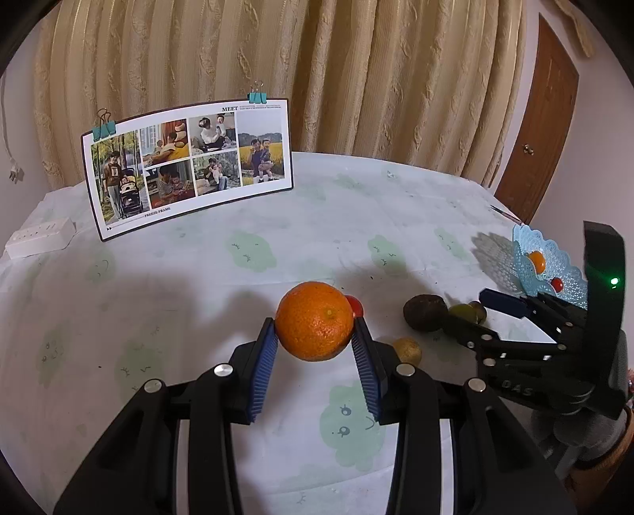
Out of the cloth-covered table @ 277,222 and the curtain @ 317,71, closest to the camera is the cloth-covered table.
Out of the orange @ 315,321 and the photo board @ 190,166, closest to the camera is the orange.
Out of the spot at 144,371 and the spot at 421,187, closest to the camera is the spot at 144,371.
